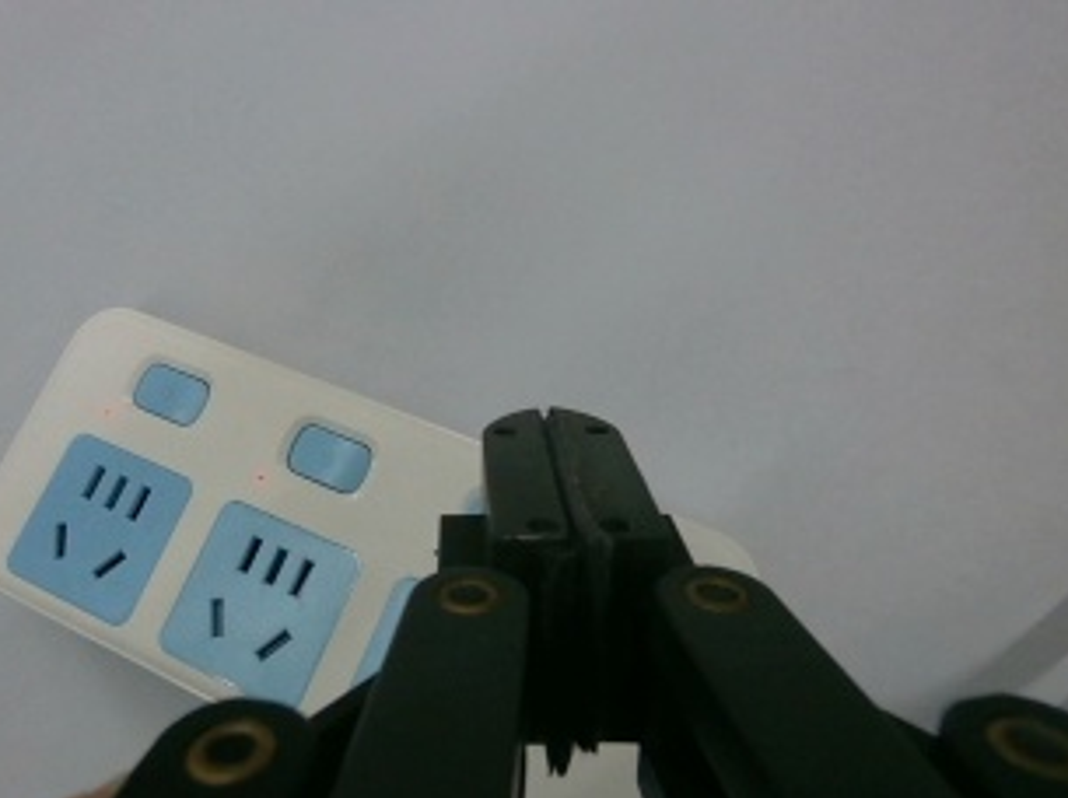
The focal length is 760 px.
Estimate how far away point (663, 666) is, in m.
0.07
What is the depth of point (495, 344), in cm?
20.2
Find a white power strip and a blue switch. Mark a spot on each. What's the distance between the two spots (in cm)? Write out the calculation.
White power strip: pixel (218, 498), depth ~ 16.7 cm
Blue switch: pixel (327, 456), depth ~ 16.7 cm
Offset across the image ~ 2.6 cm
Depth offset = 16.7 - 16.7 = 0.0 cm
Total distance = sqrt(offset across the image**2 + depth offset**2) = sqrt(2.6**2 + 0.0**2) = 2.6 cm
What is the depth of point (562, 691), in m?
0.08
